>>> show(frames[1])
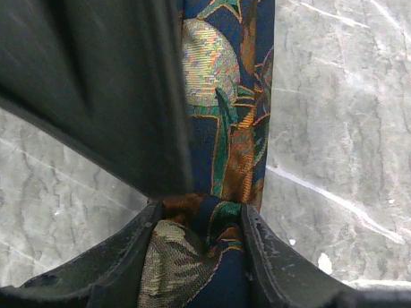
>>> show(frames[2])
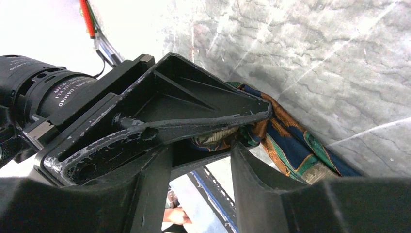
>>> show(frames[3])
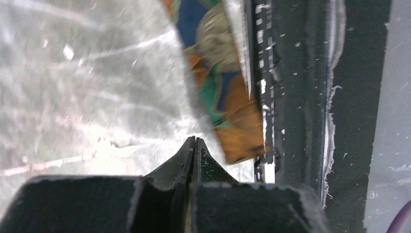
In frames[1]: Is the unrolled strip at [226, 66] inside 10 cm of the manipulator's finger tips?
Yes

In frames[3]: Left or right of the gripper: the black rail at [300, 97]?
right

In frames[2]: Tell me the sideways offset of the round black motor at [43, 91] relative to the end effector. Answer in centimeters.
left: 10.3

